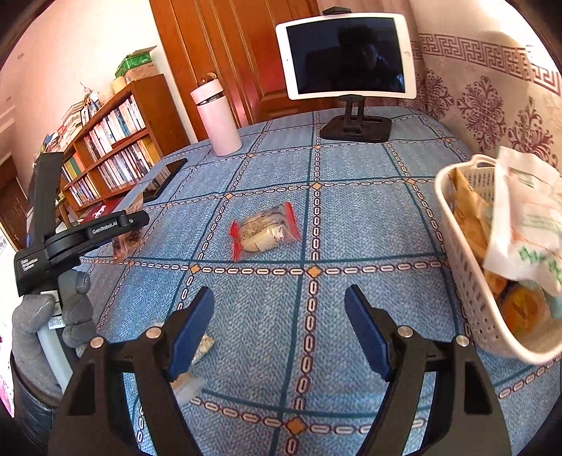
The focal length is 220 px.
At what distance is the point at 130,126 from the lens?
0.863 metres

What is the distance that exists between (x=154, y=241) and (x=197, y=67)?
0.998m

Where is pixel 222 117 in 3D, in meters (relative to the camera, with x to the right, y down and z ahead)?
(-0.116, -0.231, 0.382)

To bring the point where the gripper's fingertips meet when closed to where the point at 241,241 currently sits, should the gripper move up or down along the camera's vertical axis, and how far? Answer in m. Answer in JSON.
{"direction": "up", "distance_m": 0.027}

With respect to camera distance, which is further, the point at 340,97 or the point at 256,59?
the point at 256,59

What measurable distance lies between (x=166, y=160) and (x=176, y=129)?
55.2 cm

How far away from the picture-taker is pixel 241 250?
0.208 metres

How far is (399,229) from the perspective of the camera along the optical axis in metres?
0.189

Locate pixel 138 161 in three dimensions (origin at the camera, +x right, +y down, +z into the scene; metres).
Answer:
(-0.837, -0.412, 1.028)

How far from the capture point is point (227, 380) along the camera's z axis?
0.130 meters

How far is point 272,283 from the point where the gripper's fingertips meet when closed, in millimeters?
58

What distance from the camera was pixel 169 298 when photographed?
0.652ft

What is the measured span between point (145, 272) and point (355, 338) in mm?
249

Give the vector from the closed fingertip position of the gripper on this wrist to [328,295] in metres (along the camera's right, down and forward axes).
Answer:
(0.038, 0.015, 0.035)

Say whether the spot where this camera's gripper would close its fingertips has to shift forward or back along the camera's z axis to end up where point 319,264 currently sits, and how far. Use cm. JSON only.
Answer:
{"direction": "forward", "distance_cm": 5.9}

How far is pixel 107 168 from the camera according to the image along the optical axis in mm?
1092

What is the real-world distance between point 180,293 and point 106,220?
105 millimetres

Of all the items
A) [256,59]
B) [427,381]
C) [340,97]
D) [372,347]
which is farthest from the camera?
[256,59]

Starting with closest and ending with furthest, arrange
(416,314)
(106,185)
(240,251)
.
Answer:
(416,314), (240,251), (106,185)

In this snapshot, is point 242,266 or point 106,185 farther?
point 106,185

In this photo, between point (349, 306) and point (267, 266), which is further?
point (267, 266)

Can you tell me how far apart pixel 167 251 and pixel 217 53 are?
3.302ft

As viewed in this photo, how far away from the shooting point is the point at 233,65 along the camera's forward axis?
2.545ft

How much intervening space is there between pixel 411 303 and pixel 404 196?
0.135 meters

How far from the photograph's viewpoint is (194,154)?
1.672ft

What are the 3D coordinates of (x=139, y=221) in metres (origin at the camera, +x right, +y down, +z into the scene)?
(-0.156, -0.011, 0.205)

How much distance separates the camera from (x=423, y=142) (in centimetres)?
30.0
